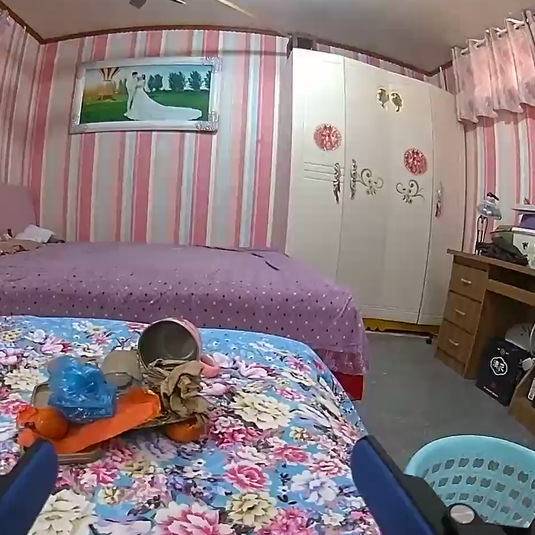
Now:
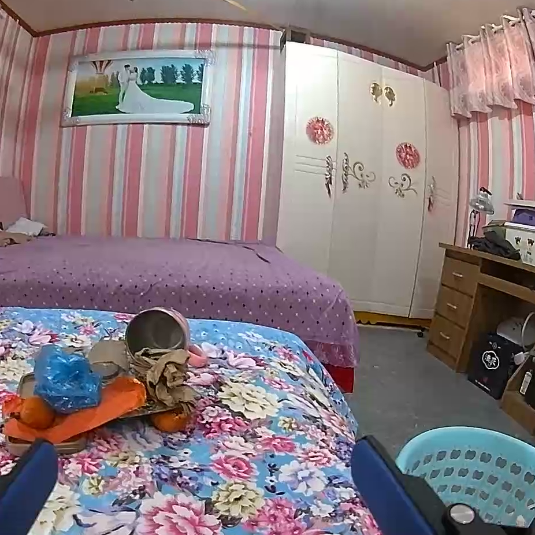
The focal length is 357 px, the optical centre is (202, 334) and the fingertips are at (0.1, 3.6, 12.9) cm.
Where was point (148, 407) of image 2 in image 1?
[162, 417]
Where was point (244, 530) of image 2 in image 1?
out of view
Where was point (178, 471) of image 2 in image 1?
[192, 481]
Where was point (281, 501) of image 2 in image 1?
[293, 511]
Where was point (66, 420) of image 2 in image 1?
[81, 431]
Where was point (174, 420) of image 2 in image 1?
[188, 431]
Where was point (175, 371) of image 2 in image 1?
[189, 383]
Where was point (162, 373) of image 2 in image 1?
[176, 384]
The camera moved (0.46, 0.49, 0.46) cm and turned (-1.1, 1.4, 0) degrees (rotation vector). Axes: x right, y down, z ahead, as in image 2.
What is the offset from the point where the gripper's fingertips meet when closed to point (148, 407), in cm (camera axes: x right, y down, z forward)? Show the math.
In image 1: (162, 417)
Lens distortion: small
Without the rotation = (162, 417) rotated by (1.1, -1.4, 0) degrees = (153, 410)
Disparity in x = 153 - 148 = 5 px, too small to triangulate
Depth by eye ≈ 31.4 cm
Right of the camera ≈ -4.9 cm
Down from the camera ≈ 6.5 cm
From the fingertips = (right, down, depth) - fingertips = (-4.9, 6.5, 31.4) - (0.1, 3.6, 12.9) = (-5.0, 2.9, 18.5) cm
Between the fingers? no
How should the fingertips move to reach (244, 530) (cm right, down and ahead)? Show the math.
In image 1: out of view, so can't triangulate
Depth by eye ≈ 21.8 cm
Right of the camera ≈ 2.9 cm
Down from the camera ≈ 13.5 cm
From the fingertips = (right, down, depth) - fingertips = (2.9, 13.5, 21.8) - (0.1, 3.6, 12.9) = (2.8, 9.9, 8.9) cm
Between the fingers? no
